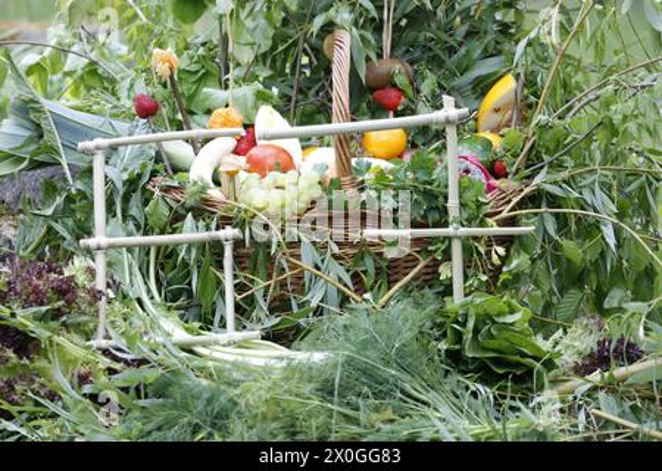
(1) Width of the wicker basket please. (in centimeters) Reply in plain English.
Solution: The span of the wicker basket from edge to edge is 50 centimeters.
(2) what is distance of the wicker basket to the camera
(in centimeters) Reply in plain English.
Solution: The distance from the camera to the wicker basket comes out to 246 centimeters.
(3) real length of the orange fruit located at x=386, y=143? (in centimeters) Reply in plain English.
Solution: The length of the orange fruit located at x=386, y=143 is about 7 centimeters.
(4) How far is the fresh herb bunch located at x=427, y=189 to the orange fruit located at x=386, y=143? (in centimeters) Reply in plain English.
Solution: Between the fresh herb bunch located at x=427, y=189 and the orange fruit located at x=386, y=143, the distance is 26 centimeters.
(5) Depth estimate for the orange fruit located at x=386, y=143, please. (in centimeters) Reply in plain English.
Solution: The orange fruit located at x=386, y=143 sits 267 centimeters from the camera.
